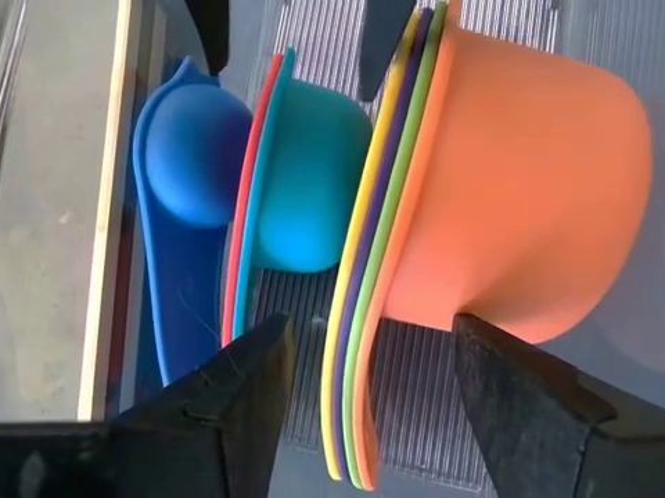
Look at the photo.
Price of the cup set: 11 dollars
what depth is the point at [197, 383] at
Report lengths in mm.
~69 mm
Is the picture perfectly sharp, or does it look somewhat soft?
The picture looks somewhat soft, with little fine detail.
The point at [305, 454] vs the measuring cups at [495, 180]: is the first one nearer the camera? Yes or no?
no
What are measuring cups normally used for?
They are used to measure out ingredients when cooking or baking.
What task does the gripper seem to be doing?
Handling nested measuring cups
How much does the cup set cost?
The cup set costs 11 dollars.
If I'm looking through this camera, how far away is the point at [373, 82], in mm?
~111 mm
